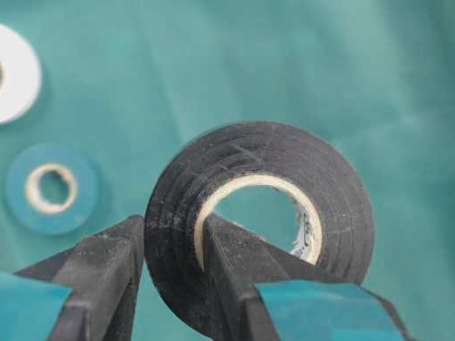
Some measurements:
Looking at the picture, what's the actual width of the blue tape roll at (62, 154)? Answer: 7.2 centimetres
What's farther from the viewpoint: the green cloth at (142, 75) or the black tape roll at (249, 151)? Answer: the green cloth
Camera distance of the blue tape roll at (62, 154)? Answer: 43.6 centimetres
